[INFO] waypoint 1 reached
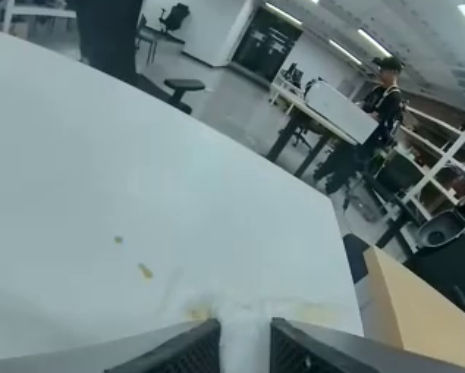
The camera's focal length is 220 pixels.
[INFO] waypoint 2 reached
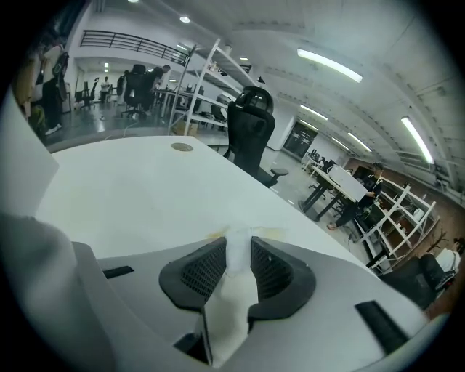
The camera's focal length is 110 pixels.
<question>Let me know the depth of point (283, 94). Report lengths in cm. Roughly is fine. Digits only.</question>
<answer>403</answer>
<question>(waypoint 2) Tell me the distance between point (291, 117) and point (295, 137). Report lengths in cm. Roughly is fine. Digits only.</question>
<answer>116</answer>
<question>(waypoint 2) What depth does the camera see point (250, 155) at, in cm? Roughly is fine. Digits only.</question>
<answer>76</answer>
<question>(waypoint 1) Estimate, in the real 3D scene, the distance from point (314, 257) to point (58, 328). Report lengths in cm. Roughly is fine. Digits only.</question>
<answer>20</answer>
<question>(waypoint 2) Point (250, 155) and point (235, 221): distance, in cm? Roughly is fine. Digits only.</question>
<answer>67</answer>
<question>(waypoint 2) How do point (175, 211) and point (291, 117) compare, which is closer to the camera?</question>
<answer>point (175, 211)</answer>
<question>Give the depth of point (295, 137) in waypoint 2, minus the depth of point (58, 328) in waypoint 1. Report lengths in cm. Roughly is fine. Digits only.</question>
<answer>551</answer>
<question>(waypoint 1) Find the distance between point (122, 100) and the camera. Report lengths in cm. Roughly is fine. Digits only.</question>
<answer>26</answer>
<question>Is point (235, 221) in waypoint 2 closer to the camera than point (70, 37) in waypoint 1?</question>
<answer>yes</answer>
